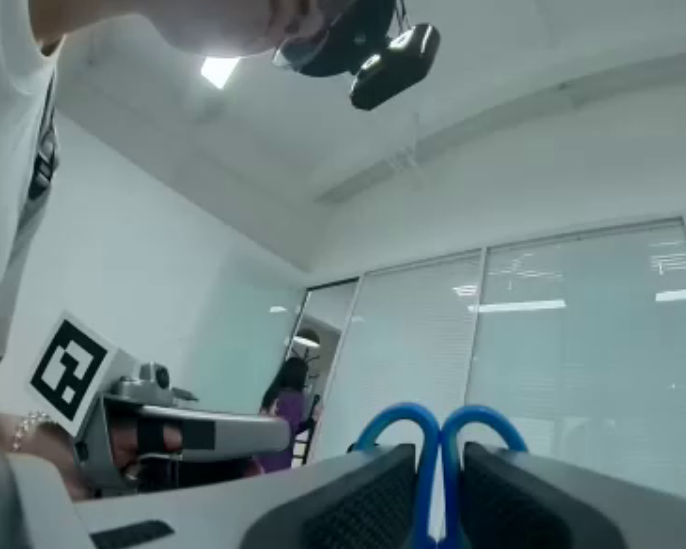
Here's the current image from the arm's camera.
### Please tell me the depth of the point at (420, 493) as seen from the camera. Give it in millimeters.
Approximately 86 millimeters.

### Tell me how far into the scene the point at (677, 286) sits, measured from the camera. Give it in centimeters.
Looks like 60 centimeters.

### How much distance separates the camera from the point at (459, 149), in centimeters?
That's 212 centimeters.

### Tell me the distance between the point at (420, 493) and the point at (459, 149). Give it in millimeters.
~2479 millimeters

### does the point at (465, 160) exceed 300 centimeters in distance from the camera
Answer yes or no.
no

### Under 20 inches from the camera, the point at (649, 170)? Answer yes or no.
no

